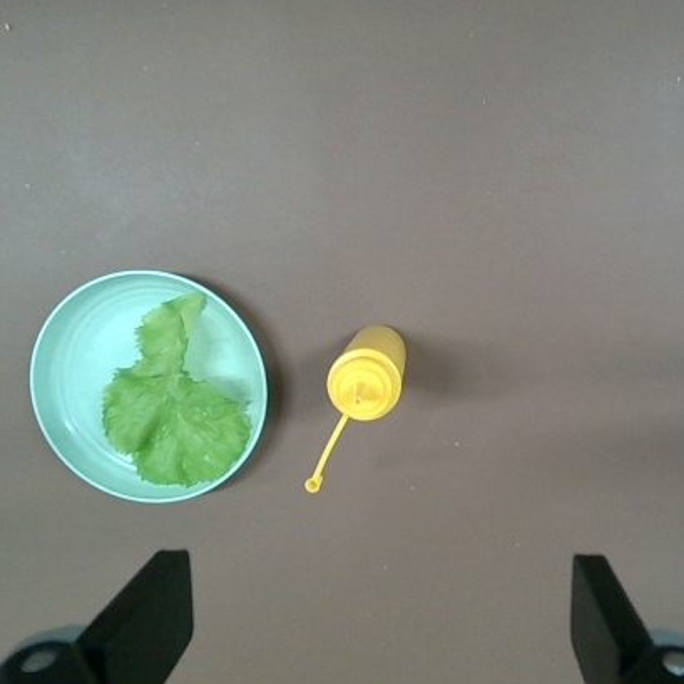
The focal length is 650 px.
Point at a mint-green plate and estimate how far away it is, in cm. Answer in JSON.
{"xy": [86, 340], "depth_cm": 54.9}
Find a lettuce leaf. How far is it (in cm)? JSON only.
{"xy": [183, 432], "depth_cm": 55.2}
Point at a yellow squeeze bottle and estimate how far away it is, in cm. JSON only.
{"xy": [365, 377], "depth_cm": 40.9}
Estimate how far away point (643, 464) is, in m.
0.570
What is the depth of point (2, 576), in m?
0.592
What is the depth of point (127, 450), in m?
0.552
